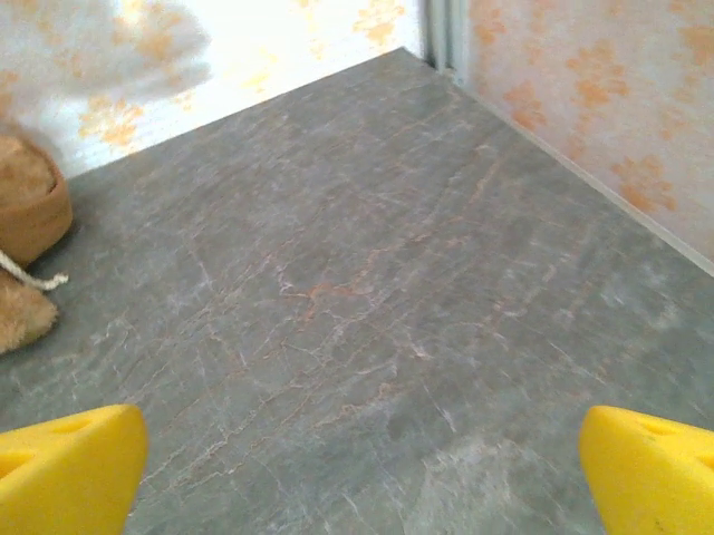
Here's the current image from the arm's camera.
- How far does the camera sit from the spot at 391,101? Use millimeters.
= 419
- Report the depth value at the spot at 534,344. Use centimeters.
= 24.1
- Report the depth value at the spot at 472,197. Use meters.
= 0.321
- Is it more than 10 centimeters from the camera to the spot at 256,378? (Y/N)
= Y.
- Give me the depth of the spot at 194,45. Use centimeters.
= 40.0
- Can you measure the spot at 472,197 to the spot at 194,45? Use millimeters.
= 292
